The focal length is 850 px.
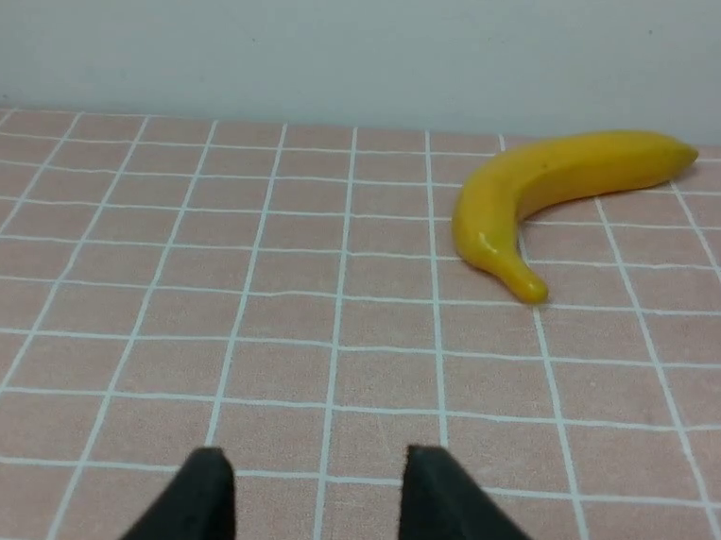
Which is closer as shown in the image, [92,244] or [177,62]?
[92,244]

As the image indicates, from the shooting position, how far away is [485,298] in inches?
16.53

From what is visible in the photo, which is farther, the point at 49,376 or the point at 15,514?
the point at 49,376

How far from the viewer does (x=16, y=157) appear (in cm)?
51.0

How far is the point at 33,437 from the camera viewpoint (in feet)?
1.072

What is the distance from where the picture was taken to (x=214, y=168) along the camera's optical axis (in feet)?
1.680

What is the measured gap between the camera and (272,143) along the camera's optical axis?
1.784ft

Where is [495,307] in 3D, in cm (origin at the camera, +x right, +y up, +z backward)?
(6.5, -1.8, -41.5)

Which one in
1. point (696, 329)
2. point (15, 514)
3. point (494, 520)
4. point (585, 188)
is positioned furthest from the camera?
point (585, 188)

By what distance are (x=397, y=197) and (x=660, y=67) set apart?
0.638 feet

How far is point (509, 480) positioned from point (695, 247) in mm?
207

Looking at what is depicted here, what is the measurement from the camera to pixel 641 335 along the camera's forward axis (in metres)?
0.403

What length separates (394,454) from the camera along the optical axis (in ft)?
1.091

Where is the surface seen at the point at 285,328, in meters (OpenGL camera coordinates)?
(-0.034, -0.027, -0.392)

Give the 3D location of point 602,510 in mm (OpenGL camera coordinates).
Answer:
(88, -88, -318)

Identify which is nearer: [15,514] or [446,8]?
[15,514]

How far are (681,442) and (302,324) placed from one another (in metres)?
0.167

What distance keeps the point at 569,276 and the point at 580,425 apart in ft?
0.351

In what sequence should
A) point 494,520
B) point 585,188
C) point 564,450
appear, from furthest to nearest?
point 585,188 → point 564,450 → point 494,520

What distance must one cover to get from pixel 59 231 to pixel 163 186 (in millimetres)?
70

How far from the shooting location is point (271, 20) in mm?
540

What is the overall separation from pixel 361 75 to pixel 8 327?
28.5cm

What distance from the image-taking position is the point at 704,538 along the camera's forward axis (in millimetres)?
310
